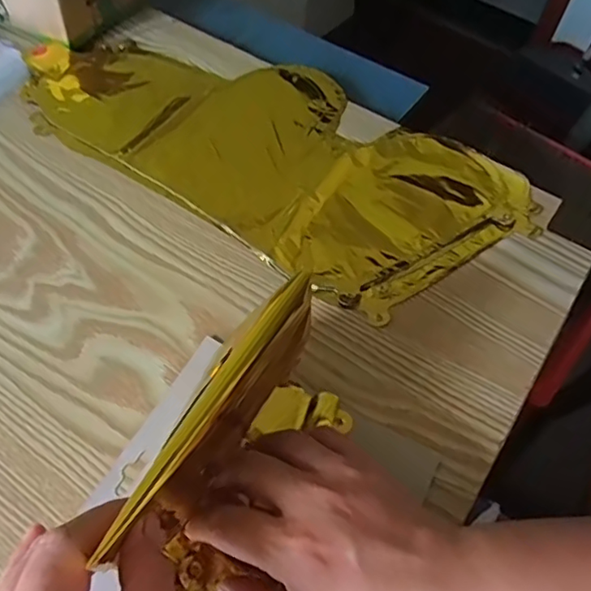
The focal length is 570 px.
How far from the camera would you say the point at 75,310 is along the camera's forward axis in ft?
1.26

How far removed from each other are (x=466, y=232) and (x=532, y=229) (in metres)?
0.06

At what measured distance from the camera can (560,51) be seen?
6.510 feet

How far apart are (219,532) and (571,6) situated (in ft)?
7.47

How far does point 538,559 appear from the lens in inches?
10.11

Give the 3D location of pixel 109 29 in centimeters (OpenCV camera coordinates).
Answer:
(-19.1, -27.2, 57.8)

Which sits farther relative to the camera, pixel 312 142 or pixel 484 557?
pixel 312 142

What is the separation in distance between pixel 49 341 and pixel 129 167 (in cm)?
16.9

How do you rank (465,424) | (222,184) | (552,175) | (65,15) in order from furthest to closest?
(552,175) → (65,15) → (222,184) → (465,424)

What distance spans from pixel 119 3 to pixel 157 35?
0.05 m

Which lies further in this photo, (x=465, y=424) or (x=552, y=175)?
(x=552, y=175)

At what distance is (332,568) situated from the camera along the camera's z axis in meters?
0.24

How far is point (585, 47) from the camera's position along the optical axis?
6.900 ft

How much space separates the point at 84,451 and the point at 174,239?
16.8 cm

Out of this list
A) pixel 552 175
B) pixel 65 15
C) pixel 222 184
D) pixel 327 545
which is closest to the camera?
pixel 327 545

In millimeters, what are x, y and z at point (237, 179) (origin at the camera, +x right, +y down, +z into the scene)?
(-47, -93, 454)

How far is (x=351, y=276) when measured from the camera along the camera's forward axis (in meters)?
0.41

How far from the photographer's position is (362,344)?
1.258 ft

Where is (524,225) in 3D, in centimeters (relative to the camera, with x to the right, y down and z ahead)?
(18.2, -5.6, 45.4)

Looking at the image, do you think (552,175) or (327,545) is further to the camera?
(552,175)

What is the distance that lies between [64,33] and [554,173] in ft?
2.51

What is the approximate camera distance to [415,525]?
10.21 inches

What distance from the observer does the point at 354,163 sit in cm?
48.1
